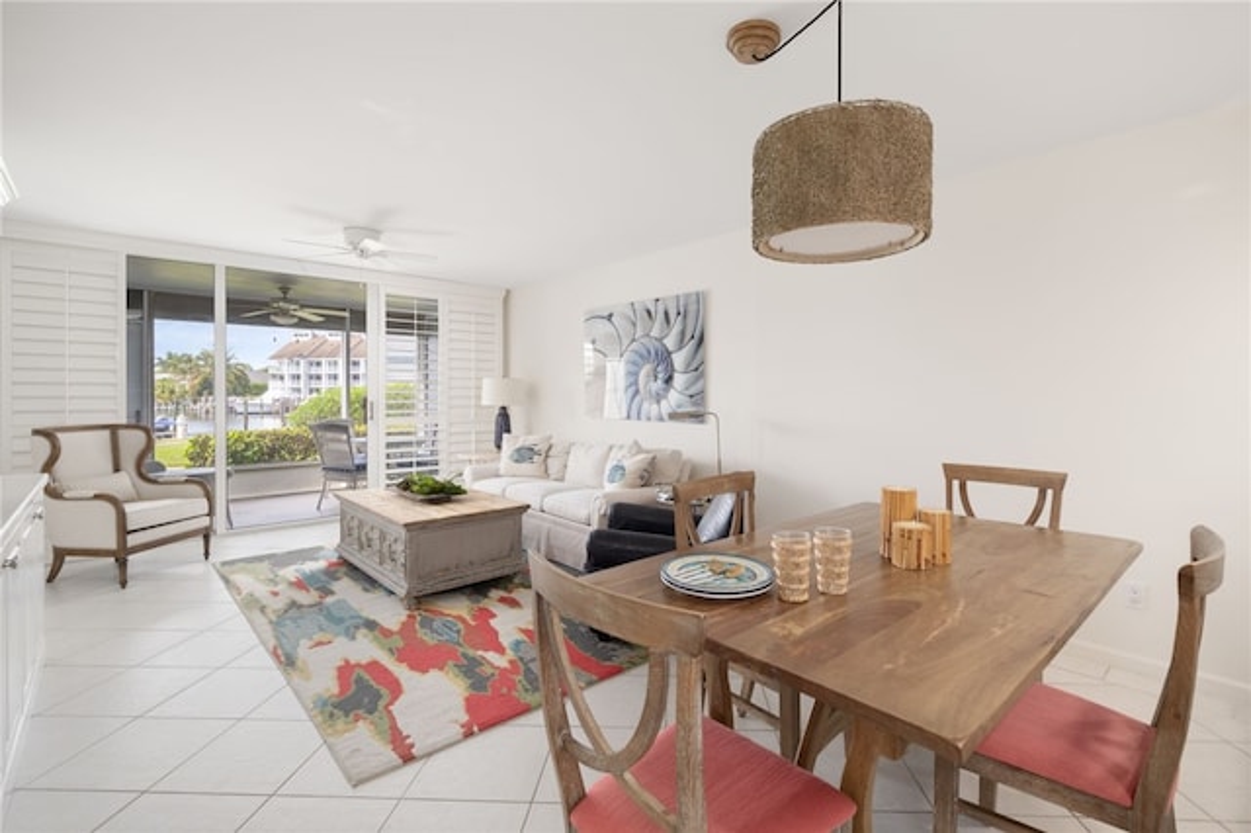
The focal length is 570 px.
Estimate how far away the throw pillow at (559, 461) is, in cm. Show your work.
Opposite edges: (560, 441), (552, 480)
Physical size ≈ 35.9 cm
Size in the image = √((560 - 552)² + (480 - 441)²) = 40 px
Depth = focal length · physical size / size in the image = 570 · 35.9 / 40 = 511.6 cm
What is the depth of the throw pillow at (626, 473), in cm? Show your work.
Opposite edges: (604, 474), (652, 469)
Physical size ≈ 34.8 cm
Size in the image = √((652 - 604)² + (474 - 469)²) = 48 px
Depth = focal length · physical size / size in the image = 570 · 34.8 / 48 = 413.2 cm
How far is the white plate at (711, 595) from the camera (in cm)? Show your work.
Opposite edges: (666, 589), (771, 590)
Physical size ≈ 24.0 cm
Size in the image = √((771 - 666)² + (590 - 589)²) = 105 px
Depth = focal length · physical size / size in the image = 570 · 24.0 / 105 = 130.3 cm
